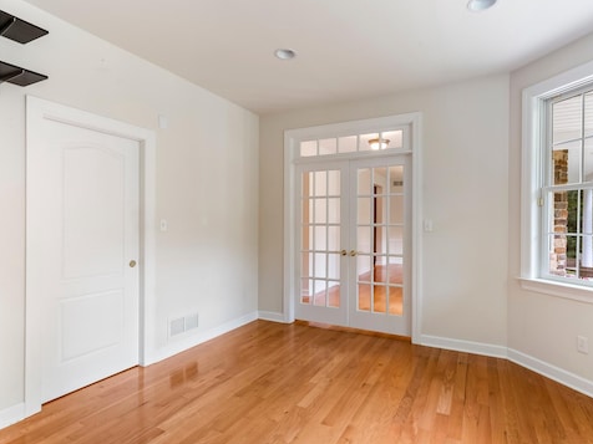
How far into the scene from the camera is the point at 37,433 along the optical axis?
221 cm

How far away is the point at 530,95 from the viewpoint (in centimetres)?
275

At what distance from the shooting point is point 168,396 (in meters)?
2.60

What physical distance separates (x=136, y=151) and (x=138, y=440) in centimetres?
222

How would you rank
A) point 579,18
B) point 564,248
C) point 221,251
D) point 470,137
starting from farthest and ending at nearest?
point 221,251 → point 470,137 → point 564,248 → point 579,18

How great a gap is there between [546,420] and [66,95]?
394cm

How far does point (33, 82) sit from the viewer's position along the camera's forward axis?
226cm

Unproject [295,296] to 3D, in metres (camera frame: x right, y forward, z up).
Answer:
(0.02, 4.28, -0.93)

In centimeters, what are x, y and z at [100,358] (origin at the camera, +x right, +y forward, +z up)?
(-154, 289, -109)

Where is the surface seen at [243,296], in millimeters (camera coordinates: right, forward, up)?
(-623, 4263, -912)

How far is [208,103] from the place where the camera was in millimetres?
3730

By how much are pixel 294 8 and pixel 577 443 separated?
3151mm

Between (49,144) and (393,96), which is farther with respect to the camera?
(393,96)

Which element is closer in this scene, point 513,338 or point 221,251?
point 513,338

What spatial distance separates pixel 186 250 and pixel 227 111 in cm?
166

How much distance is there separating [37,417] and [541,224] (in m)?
4.01

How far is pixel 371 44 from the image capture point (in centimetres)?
257

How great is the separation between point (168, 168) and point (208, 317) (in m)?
1.62

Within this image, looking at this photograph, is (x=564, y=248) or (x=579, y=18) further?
(x=564, y=248)

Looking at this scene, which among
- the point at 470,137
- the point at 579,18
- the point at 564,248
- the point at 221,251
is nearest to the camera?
the point at 579,18

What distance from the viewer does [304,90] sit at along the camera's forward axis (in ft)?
11.6

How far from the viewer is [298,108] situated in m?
4.15

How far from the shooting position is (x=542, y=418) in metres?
2.08
